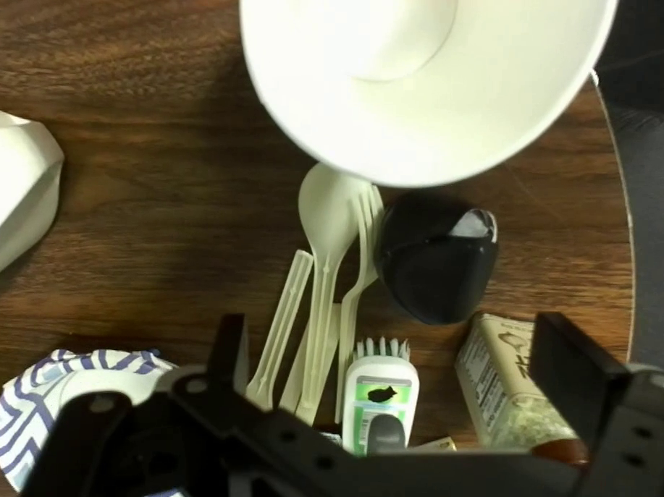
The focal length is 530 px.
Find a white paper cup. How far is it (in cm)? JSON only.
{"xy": [426, 108], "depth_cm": 19.1}
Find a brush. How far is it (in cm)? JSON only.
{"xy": [381, 398], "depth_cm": 28.6}
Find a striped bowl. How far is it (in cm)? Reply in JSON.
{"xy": [17, 427], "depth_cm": 30.8}
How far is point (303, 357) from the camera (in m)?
0.309
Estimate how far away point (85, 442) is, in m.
0.095
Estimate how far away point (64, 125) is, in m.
0.261
